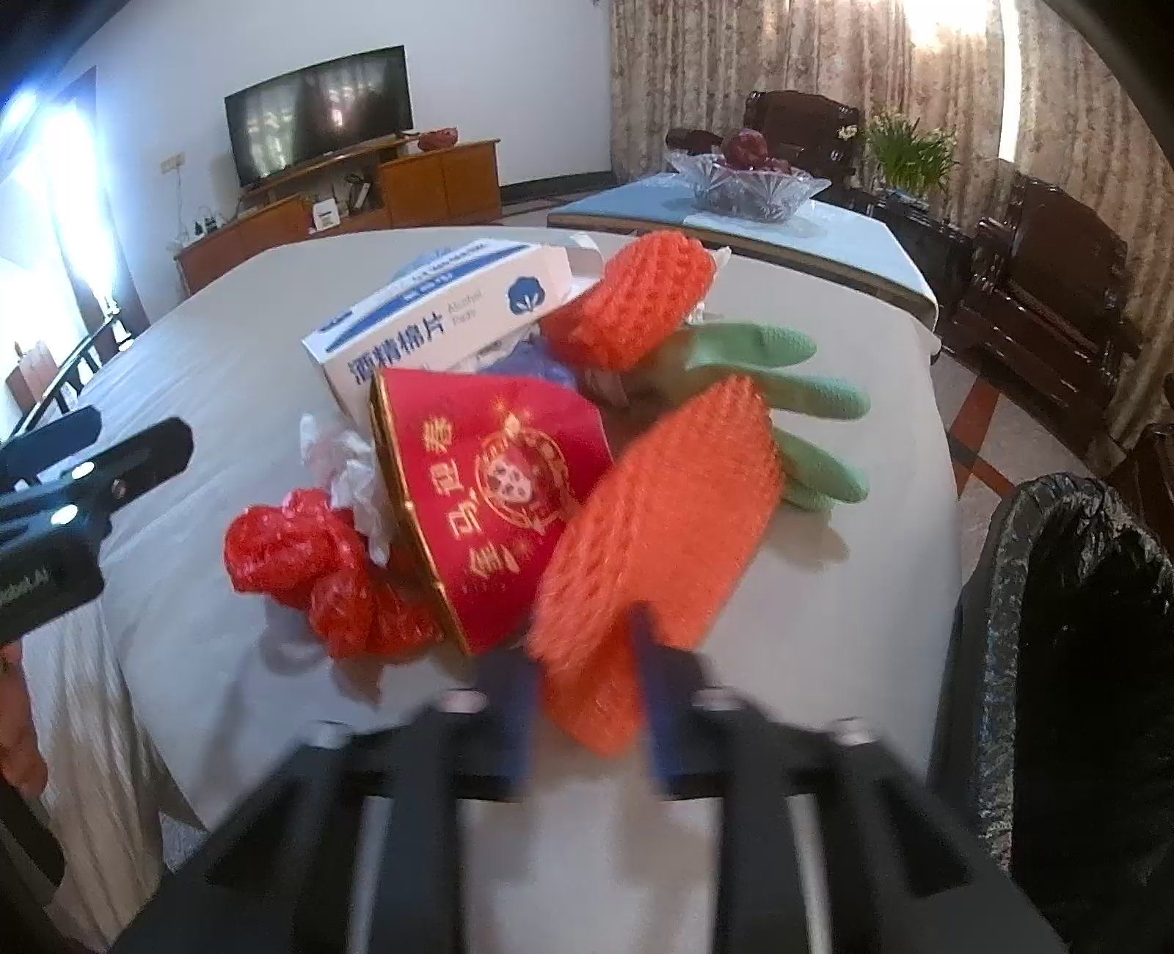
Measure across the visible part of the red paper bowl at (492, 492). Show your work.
Real span ≈ 8.1 cm
Opposite edges: (471, 373), (532, 607)
Span in pixels = √((532 − 471)² + (607 − 373)²) = 242 px
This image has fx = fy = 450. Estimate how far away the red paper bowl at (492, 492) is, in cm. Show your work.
Distance = focal length × real span / span in pixels = 450 × 8.1 / 242 = 15.1 cm
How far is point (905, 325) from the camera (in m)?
0.33
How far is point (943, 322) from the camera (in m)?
1.34
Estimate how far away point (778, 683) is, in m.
0.14
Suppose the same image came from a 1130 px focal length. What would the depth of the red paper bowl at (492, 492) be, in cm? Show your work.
Distance = focal length × real span / span in pixels = 1130 × 8.1 / 242 = 37.8 cm
